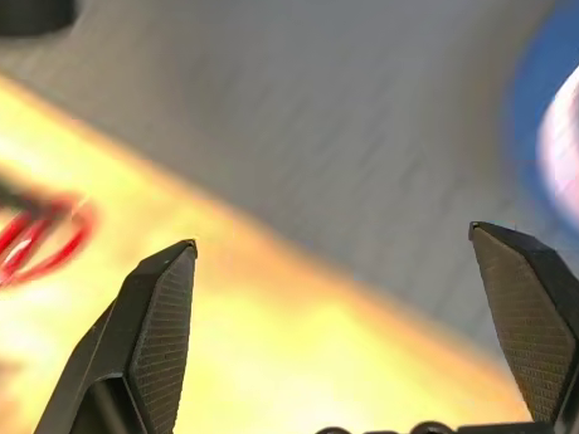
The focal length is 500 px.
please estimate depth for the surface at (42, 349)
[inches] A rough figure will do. 13 inches
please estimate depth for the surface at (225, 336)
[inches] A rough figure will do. 14 inches
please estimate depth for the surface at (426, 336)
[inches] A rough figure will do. 14 inches
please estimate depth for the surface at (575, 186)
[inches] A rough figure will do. 9 inches
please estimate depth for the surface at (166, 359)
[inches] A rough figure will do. 4 inches
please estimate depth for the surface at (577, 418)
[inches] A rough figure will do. 3 inches
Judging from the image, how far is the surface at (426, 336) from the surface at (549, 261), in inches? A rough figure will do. 11 inches
